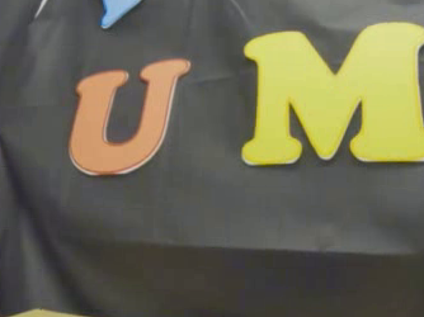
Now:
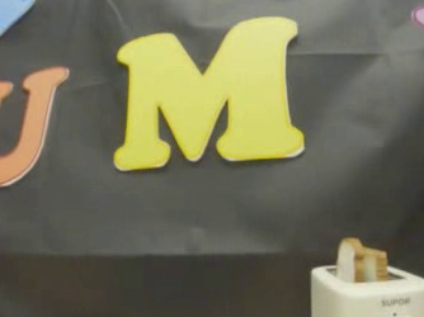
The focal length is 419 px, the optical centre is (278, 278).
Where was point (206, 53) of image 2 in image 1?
[337, 54]
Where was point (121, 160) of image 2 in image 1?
[249, 154]
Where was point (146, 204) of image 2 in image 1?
[274, 200]
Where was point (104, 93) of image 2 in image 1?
[229, 87]
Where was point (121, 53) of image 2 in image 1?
[248, 49]
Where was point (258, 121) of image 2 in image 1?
[392, 123]
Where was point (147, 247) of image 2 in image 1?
[275, 242]
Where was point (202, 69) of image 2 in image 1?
[334, 69]
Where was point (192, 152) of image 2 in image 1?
[324, 151]
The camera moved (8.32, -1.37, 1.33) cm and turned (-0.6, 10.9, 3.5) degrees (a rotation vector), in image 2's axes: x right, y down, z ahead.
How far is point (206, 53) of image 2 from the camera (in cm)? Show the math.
Same point in image 1: (337, 54)
Lens distortion: too large to triangulate
Depth ~ 66.8 cm
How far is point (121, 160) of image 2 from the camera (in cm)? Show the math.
Same point in image 1: (249, 154)
Lens distortion: too large to triangulate
Depth ~ 72.9 cm
